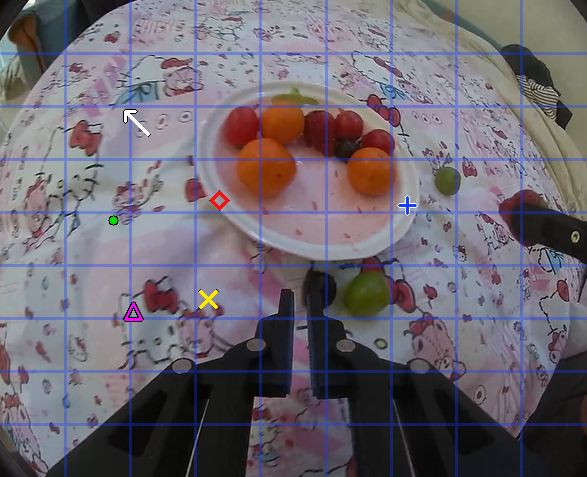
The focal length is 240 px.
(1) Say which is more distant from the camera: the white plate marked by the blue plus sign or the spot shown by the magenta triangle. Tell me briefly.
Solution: My answer is the white plate marked by the blue plus sign.
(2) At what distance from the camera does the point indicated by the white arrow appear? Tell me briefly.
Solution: The depth is 165 mm.
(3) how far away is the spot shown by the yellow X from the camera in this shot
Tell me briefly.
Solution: The depth is 137 mm.
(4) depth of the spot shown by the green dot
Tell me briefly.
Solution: About 137 mm from the camera.
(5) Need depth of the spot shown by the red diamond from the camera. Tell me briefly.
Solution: That's 149 mm.
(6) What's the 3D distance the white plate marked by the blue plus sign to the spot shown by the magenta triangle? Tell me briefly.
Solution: It comes to 220 mm.
